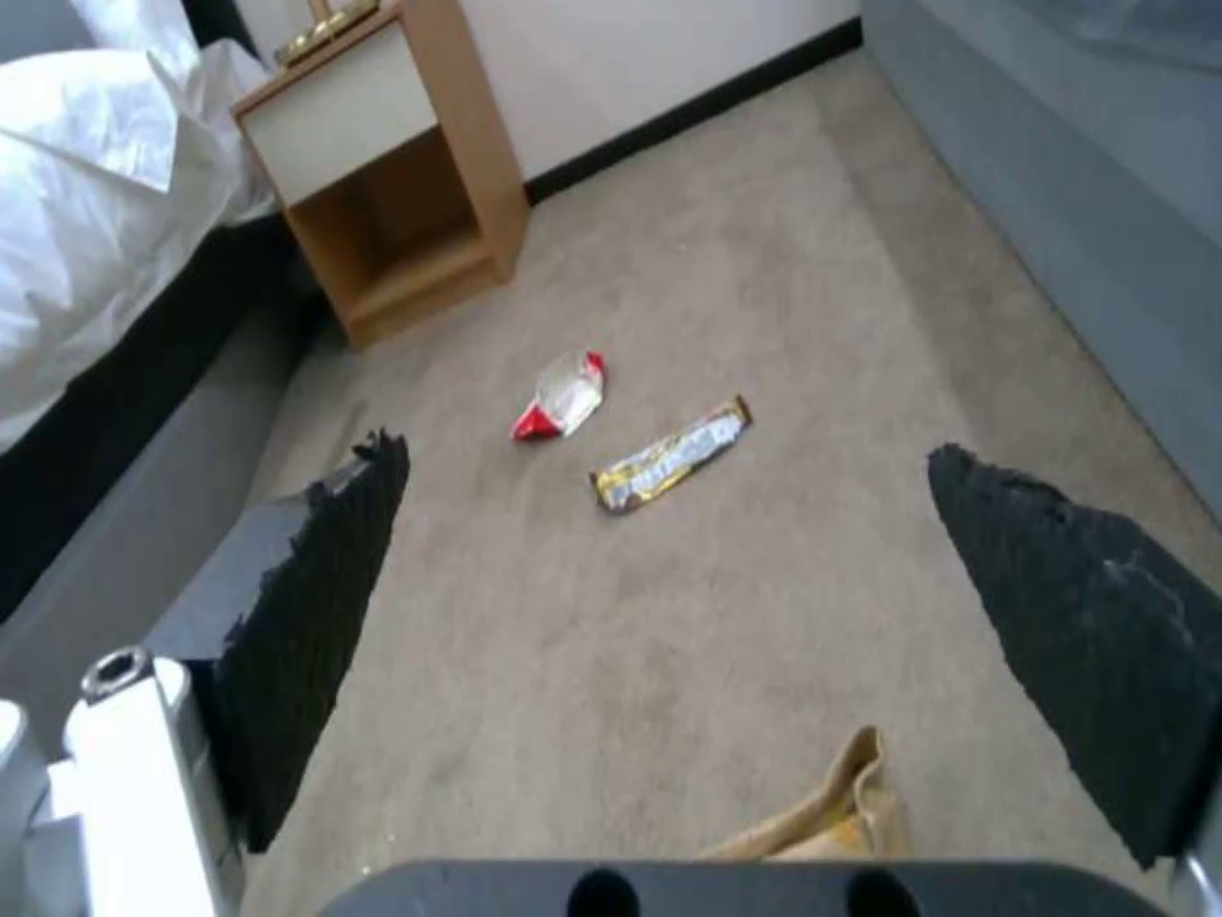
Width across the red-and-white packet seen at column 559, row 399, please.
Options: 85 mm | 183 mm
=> 85 mm
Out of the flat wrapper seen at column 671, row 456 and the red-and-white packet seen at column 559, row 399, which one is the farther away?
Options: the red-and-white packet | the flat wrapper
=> the red-and-white packet
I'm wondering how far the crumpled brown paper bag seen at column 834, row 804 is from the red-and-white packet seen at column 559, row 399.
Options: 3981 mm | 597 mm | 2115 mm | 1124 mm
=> 597 mm
